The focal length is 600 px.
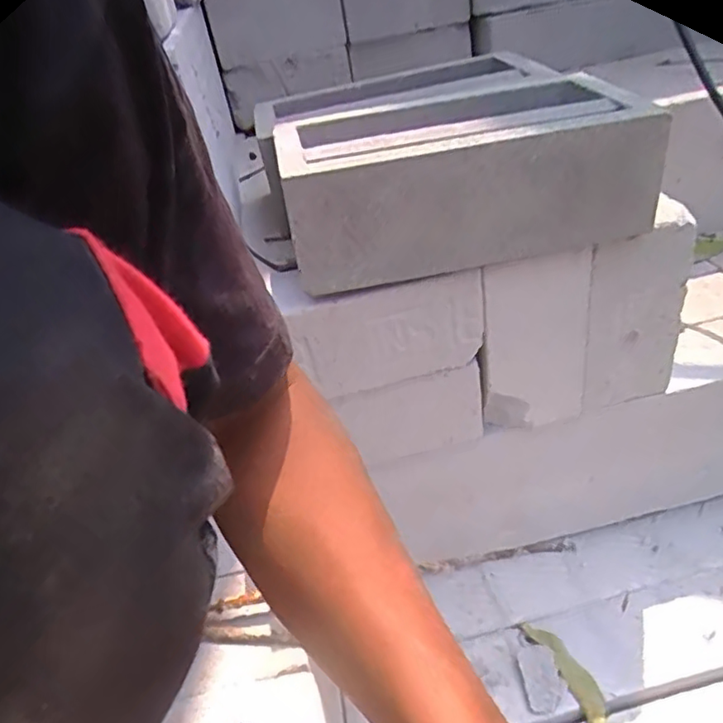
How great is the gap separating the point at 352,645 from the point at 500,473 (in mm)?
412

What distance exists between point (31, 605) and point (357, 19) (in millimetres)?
913

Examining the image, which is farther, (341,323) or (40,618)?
(341,323)

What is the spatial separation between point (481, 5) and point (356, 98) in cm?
31.7

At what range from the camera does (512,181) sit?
0.45 m

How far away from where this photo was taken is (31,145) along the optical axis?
16.1 cm

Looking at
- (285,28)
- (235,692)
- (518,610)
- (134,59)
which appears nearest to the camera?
(134,59)

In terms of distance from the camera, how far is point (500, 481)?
65.6cm

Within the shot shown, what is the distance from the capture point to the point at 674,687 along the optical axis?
0.59 m

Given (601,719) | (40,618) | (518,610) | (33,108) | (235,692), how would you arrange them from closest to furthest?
(40,618)
(33,108)
(235,692)
(601,719)
(518,610)

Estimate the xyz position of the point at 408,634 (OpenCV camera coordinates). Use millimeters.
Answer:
(20, 115, 252)

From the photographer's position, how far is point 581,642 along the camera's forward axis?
630 mm

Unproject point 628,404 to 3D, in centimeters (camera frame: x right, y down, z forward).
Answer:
(28.2, 4.5, 63.1)

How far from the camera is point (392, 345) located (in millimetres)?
521

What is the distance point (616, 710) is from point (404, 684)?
0.46 m

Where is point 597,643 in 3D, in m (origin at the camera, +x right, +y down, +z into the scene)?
(0.247, 0.296, 0.626)

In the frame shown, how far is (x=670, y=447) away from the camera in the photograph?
26.99 inches

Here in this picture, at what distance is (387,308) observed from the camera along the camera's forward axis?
49.9 cm

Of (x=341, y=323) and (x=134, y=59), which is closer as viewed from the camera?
(x=134, y=59)

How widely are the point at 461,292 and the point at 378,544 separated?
27.2 centimetres

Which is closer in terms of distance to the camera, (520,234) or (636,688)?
(520,234)

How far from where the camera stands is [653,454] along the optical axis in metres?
0.69
